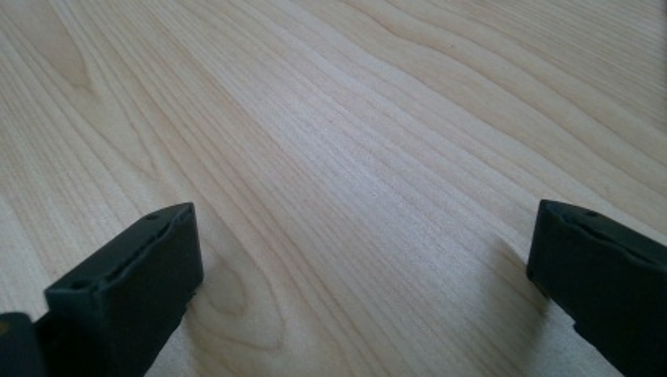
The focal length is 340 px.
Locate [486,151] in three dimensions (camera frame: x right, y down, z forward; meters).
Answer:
(0.051, -0.012, 0.114)

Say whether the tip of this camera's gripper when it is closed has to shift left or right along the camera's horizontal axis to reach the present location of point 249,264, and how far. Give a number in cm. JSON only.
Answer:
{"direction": "left", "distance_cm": 3.3}

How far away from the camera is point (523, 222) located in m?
0.103

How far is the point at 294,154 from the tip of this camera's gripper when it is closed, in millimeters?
28

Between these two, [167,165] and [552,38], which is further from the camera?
[552,38]

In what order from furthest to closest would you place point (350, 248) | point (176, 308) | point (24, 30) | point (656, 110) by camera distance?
point (24, 30) → point (656, 110) → point (350, 248) → point (176, 308)

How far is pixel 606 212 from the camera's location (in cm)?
10.4

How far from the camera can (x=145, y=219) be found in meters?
0.073

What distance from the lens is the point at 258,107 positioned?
12.3 centimetres

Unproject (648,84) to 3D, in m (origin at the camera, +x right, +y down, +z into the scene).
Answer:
(0.118, -0.039, 0.127)

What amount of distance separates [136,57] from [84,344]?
120mm

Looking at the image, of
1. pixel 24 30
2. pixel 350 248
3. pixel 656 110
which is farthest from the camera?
pixel 24 30

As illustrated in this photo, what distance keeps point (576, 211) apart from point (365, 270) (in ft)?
0.172

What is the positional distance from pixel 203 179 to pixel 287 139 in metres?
0.030

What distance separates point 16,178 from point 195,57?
73mm

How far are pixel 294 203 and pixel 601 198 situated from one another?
0.096 meters

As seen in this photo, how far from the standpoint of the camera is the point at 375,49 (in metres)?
0.137

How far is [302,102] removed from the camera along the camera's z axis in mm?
124

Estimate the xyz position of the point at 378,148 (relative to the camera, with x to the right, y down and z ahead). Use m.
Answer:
(0.015, -0.013, 0.115)

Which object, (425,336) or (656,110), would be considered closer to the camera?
(425,336)

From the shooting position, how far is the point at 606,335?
0.063 metres

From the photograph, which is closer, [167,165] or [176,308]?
[176,308]

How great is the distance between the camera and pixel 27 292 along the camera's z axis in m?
0.095

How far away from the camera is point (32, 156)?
0.115 m

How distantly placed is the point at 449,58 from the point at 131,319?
13.2 cm

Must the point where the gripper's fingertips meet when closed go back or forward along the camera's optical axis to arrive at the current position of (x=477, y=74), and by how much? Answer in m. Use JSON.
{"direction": "forward", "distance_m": 0.018}

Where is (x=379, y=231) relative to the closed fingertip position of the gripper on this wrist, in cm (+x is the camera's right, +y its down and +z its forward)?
(0.5, 0.6, -1.1)
